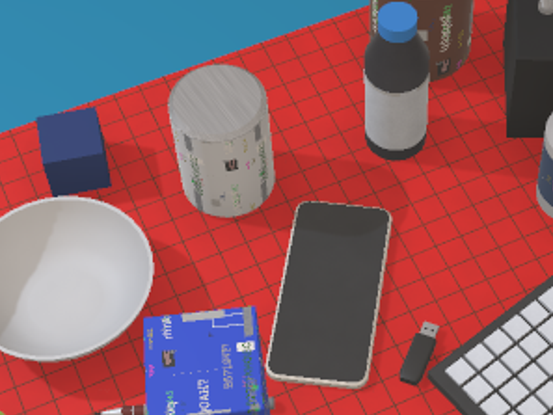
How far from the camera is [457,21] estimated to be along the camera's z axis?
3.970ft

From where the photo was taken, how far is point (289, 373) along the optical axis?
1.11m

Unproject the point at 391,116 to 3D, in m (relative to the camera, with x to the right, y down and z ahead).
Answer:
(0.091, -0.072, 1.176)

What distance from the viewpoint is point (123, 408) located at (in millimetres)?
1106

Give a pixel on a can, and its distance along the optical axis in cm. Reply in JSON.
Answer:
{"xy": [222, 140], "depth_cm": 111.5}

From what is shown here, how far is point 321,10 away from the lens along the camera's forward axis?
6.958 ft

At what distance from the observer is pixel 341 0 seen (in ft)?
6.98

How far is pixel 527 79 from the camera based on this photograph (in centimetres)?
116.5

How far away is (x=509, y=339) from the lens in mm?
1109

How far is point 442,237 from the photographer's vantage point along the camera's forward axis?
3.879 ft

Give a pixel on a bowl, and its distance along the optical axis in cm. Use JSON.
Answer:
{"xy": [56, 278], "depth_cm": 117.7}

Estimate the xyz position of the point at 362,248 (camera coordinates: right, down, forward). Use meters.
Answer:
(0.067, 0.032, 1.171)

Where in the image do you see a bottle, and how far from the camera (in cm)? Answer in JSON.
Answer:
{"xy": [397, 84], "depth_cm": 114.2}
